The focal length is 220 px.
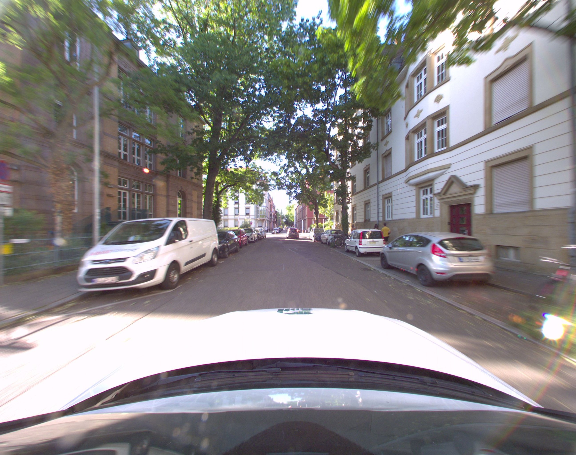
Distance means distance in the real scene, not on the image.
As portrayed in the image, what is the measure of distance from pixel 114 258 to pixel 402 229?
1436 cm

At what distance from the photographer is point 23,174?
11152mm

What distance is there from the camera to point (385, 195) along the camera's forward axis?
639 inches

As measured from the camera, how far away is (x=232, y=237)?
13.0m

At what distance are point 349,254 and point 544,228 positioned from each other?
752 cm

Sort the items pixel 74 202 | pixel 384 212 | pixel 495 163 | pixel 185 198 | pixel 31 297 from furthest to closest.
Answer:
pixel 185 198 > pixel 384 212 > pixel 74 202 > pixel 495 163 > pixel 31 297

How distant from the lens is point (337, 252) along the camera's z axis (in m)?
14.1

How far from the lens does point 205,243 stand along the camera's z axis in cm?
802

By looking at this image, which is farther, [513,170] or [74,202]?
[74,202]

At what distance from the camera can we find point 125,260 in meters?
4.98

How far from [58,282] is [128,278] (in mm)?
3033

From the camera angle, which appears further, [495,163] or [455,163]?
[455,163]

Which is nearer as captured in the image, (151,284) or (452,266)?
(151,284)

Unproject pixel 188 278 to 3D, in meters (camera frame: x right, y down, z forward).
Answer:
(-3.30, 1.64, 6.87)

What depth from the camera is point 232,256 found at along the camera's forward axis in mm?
11715

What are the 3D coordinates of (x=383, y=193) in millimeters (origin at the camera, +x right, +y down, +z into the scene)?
(7056, -2472, 16574)

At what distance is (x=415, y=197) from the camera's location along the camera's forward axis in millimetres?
12530

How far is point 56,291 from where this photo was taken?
527cm

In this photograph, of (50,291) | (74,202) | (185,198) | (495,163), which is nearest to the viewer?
(50,291)

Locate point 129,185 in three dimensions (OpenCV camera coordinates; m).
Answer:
(-13.39, -3.31, 17.75)

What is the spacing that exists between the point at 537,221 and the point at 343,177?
11260 mm

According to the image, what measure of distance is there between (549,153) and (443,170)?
408 centimetres

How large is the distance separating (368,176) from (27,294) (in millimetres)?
21213
